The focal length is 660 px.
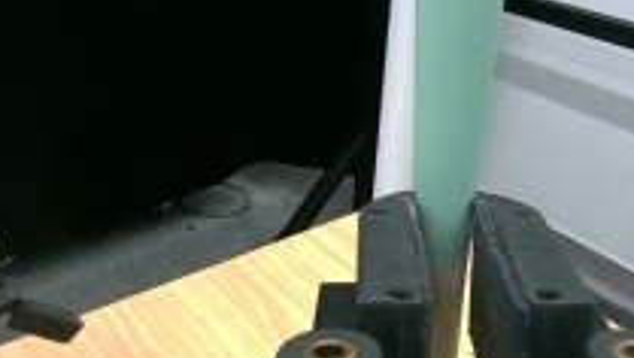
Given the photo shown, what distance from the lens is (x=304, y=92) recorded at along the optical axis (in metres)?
1.914

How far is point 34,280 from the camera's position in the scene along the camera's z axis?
1635 mm

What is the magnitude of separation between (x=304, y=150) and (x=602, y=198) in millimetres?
885

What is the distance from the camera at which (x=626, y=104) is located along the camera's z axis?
1404 millimetres

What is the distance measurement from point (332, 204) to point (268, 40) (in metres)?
0.542

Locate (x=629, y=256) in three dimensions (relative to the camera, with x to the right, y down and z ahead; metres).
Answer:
(0.751, 0.185, 1.504)

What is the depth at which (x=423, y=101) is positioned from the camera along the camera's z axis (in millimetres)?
91

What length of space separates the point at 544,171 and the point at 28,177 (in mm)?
1220

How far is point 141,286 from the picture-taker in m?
1.618

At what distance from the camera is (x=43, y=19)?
1411 millimetres

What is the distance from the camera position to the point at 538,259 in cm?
8.1

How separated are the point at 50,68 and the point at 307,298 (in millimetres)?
1084

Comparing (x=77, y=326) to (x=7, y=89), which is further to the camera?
(x=7, y=89)

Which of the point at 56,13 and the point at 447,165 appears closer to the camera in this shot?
the point at 447,165

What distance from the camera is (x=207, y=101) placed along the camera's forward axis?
1.735 metres

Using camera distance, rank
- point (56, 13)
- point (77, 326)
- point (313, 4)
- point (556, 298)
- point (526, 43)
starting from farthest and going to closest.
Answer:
1. point (313, 4)
2. point (526, 43)
3. point (56, 13)
4. point (77, 326)
5. point (556, 298)

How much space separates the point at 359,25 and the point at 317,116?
0.957 feet

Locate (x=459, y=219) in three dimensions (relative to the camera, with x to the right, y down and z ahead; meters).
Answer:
(0.022, 0.006, 0.100)

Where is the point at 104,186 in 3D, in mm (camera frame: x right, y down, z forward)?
(-510, 20, 1664)

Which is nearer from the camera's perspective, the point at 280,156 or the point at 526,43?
the point at 526,43

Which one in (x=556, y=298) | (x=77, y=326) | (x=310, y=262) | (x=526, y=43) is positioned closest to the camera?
(x=556, y=298)

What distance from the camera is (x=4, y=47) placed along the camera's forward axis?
1391 millimetres

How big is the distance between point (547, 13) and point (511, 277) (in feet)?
4.201
